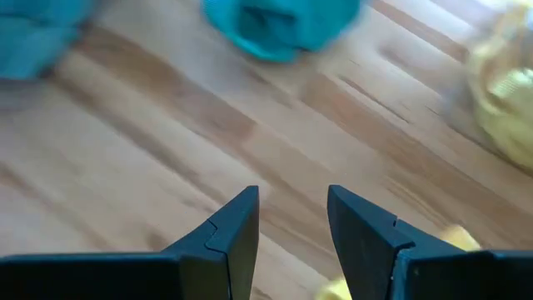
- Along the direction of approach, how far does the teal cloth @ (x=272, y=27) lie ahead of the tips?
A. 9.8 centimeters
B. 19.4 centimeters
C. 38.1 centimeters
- B
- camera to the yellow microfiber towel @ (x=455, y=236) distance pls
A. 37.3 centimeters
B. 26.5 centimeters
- B
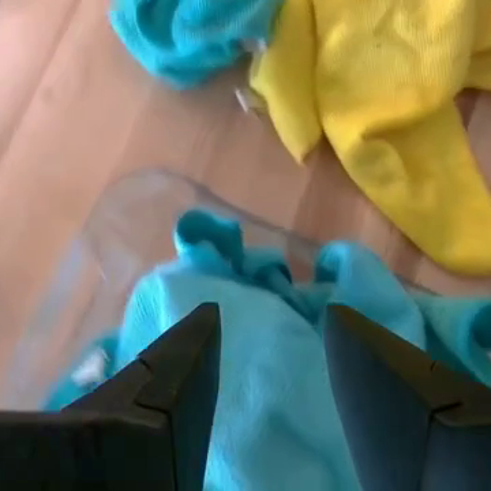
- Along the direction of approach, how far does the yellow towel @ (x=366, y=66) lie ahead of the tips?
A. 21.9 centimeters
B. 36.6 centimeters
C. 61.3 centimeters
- A
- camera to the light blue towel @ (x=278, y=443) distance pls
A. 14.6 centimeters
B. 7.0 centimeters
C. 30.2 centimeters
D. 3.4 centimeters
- A
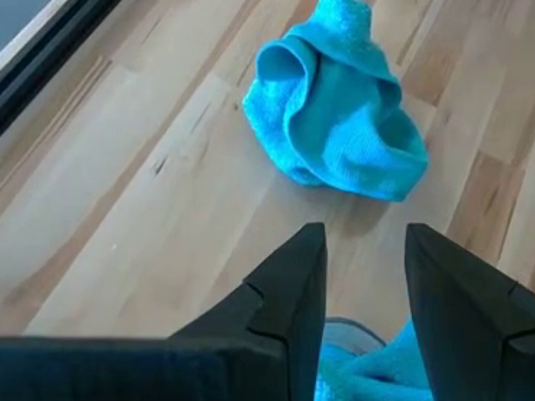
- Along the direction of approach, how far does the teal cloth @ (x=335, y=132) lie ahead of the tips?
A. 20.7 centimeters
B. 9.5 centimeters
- A
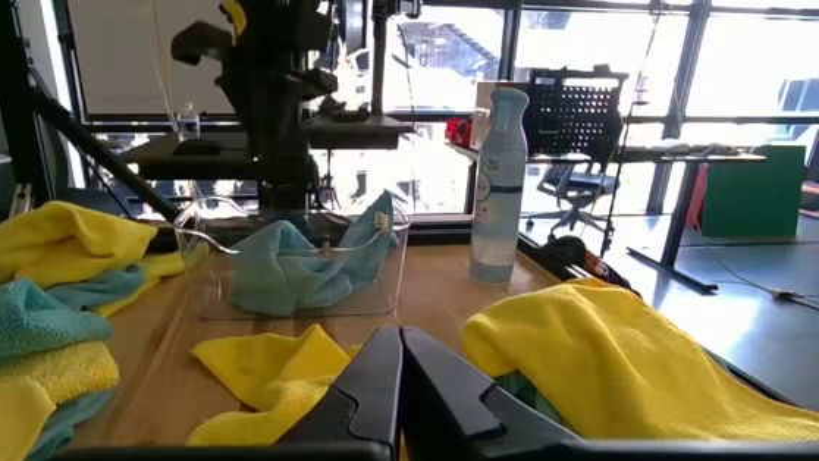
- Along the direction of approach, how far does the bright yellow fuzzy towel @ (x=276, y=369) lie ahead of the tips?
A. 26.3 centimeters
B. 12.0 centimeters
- A
